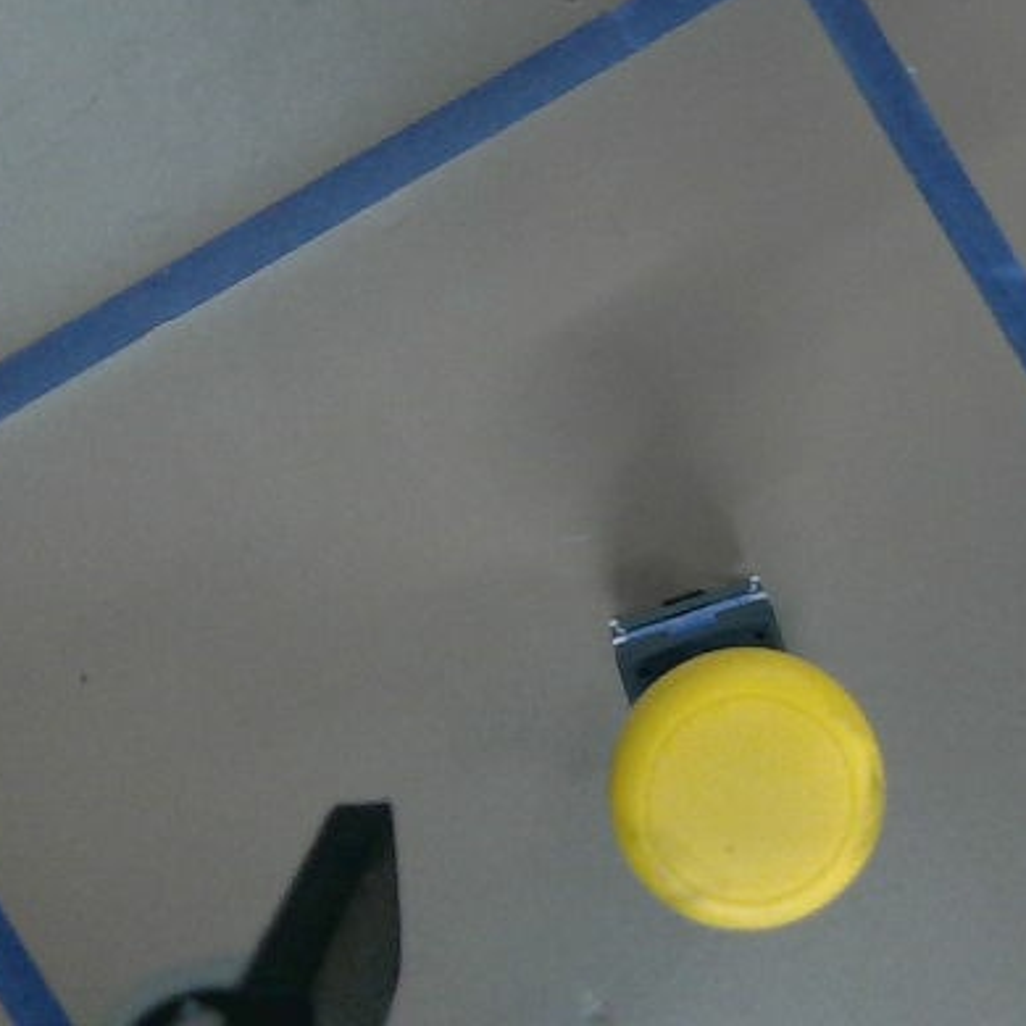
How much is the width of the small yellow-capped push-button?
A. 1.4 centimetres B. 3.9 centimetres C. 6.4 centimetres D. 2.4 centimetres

B.

